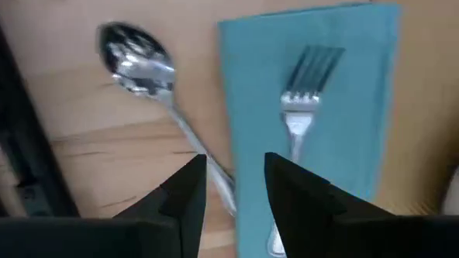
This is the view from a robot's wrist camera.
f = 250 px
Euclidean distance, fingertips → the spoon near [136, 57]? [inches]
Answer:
About 4.0 inches
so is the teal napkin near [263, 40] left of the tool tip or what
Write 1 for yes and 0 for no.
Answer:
0
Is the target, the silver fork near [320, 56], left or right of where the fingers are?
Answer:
Right
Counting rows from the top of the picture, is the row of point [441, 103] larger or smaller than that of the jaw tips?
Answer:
Smaller
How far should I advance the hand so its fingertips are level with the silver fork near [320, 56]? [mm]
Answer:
About 80 millimeters
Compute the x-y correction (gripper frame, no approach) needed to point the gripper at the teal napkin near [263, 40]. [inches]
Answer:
0.9 inches to the right / 1.9 inches up
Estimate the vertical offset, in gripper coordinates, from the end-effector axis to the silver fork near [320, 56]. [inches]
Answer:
1.5 inches up
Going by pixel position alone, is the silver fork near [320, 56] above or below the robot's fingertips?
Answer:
Above
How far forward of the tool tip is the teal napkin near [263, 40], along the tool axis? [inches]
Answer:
About 3.1 inches
